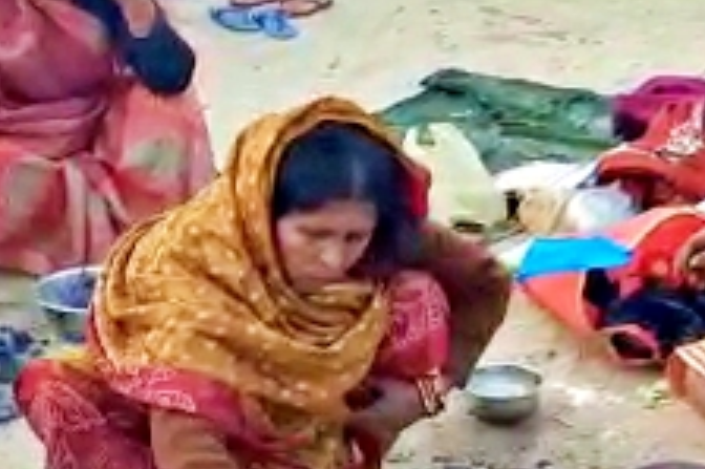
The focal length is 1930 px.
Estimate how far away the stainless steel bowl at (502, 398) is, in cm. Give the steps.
Opposite edges: (462, 391), (540, 391)
Physical span ≈ 19.4 cm
Apparent span = 540 − 462 = 78 px
Depth = focal length × physical span / apparent span = 1930 × 19.4 / 78 = 480.0 cm
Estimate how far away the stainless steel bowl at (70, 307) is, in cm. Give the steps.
Opposite edges: (73, 266), (73, 340)
Physical span ≈ 20.3 cm
Apparent span = 340 − 266 = 74 px
Depth = focal length × physical span / apparent span = 1930 × 20.3 / 74 = 529.4 cm
